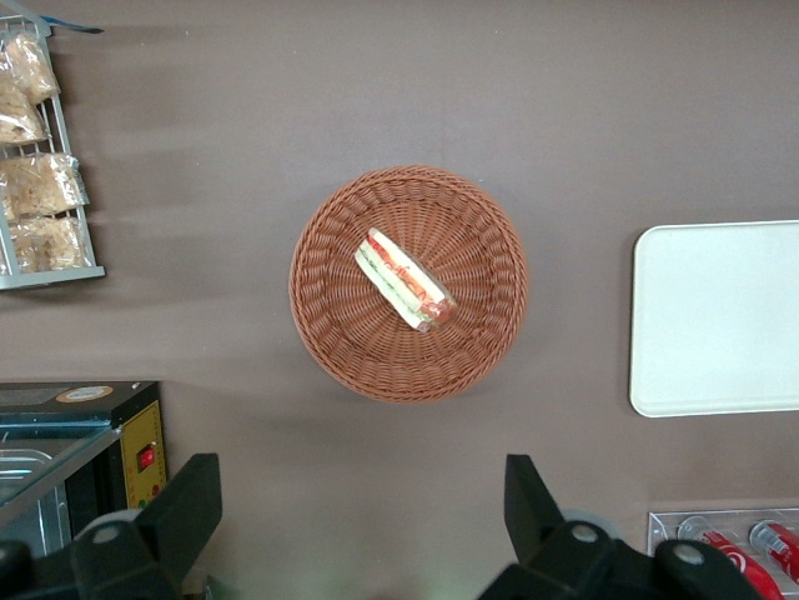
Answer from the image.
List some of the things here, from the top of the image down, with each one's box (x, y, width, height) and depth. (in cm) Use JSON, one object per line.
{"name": "gray wire rack", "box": [0, 0, 105, 291], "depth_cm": 55.2}
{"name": "plastic bagged bread", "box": [1, 31, 59, 75], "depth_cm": 52.2}
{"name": "plastic bagged bread", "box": [0, 152, 87, 66], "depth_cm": 54.2}
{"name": "brown wicker basket", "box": [290, 166, 238, 236], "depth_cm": 59.7}
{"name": "plastic bagged bread", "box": [0, 172, 16, 52], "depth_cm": 53.3}
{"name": "plastic bagged bread", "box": [20, 218, 71, 52], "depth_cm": 56.2}
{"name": "white rectangular tray", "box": [630, 220, 169, 198], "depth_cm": 63.7}
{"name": "wrapped sandwich", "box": [355, 228, 102, 104], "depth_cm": 54.1}
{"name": "black yellow toaster oven", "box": [0, 381, 167, 175], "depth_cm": 48.6}
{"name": "white rectangular tray", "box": [647, 508, 152, 91], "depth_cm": 67.9}

